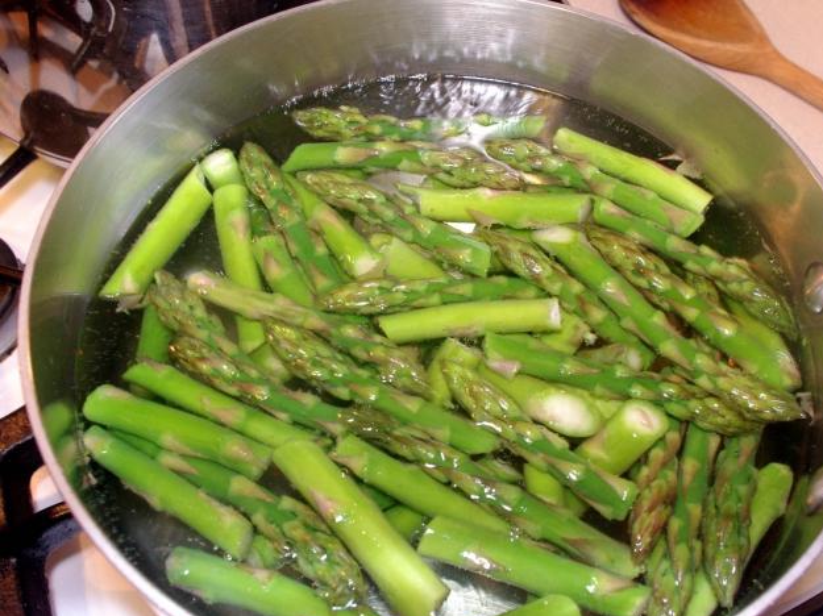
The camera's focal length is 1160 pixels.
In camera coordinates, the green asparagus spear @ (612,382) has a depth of 33.0 cm.
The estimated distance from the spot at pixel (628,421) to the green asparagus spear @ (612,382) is 1.4 cm.
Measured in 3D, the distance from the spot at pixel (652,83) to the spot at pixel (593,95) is 2.5 cm.
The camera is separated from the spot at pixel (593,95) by 39.9 cm.
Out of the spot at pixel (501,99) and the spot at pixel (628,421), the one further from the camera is the spot at pixel (501,99).
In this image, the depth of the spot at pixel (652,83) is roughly 38.2 cm.
